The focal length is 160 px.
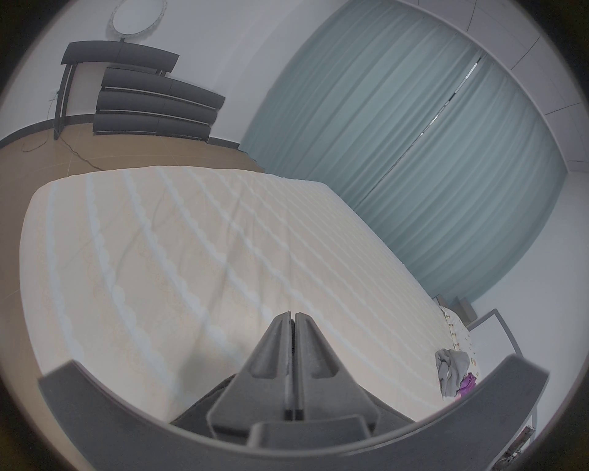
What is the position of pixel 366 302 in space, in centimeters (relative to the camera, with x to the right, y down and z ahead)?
(20.6, 19.0, 41.0)

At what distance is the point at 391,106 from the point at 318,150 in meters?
0.870

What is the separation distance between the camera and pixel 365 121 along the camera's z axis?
125.9cm

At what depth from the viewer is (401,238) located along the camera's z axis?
1343mm

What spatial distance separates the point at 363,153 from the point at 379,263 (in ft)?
3.779

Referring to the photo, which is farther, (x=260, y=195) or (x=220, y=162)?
(x=220, y=162)

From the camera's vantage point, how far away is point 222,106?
1.458 m

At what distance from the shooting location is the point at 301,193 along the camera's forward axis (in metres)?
0.723

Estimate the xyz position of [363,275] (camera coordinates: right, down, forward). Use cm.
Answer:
(23.6, 13.5, 50.9)

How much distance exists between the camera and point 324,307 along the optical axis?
304mm

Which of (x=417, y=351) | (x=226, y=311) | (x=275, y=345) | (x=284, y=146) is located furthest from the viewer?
(x=284, y=146)

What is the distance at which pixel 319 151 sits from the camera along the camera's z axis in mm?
1558

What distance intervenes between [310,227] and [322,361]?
479 millimetres

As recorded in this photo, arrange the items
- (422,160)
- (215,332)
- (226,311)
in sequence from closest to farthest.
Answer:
1. (215,332)
2. (226,311)
3. (422,160)

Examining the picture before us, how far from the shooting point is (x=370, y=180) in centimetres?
137.0

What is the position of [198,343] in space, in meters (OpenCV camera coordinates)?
(-0.110, 0.123, 0.143)

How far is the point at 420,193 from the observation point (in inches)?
46.17

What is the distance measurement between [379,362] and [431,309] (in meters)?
0.944

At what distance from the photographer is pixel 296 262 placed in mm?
354

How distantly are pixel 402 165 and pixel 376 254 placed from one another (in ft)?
3.306

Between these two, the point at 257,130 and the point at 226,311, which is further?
the point at 257,130

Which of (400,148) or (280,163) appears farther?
(280,163)

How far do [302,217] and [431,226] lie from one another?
1.402 meters
